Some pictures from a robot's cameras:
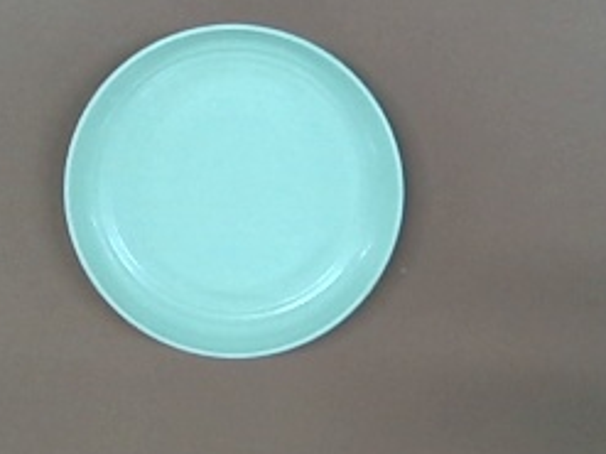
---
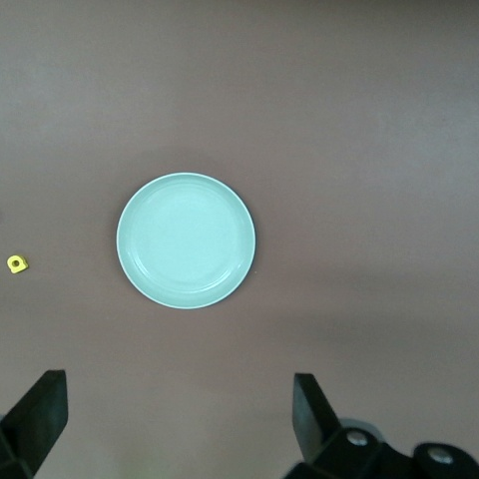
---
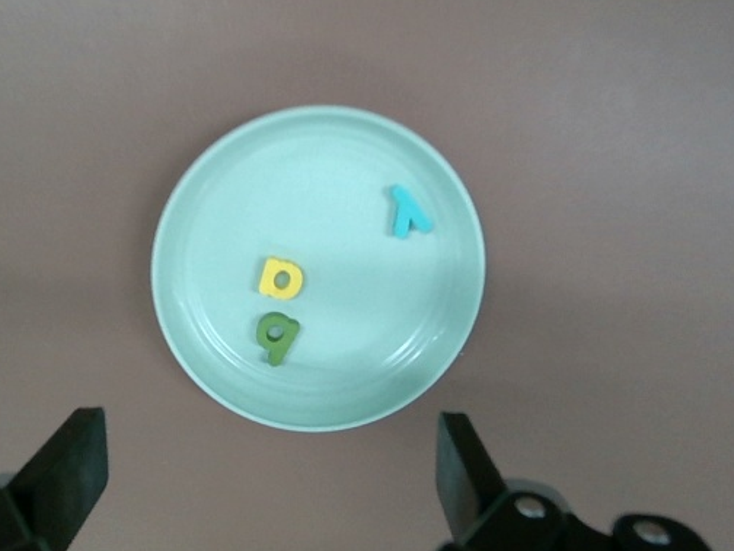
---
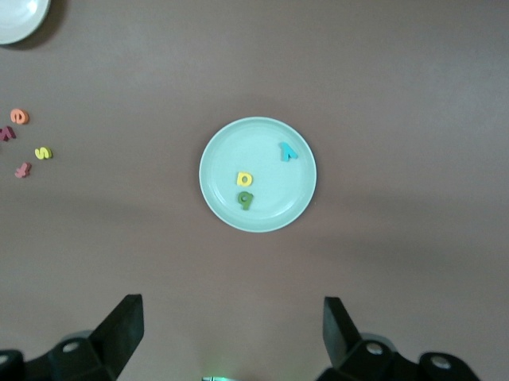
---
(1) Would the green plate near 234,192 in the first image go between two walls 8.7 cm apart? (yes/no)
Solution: no
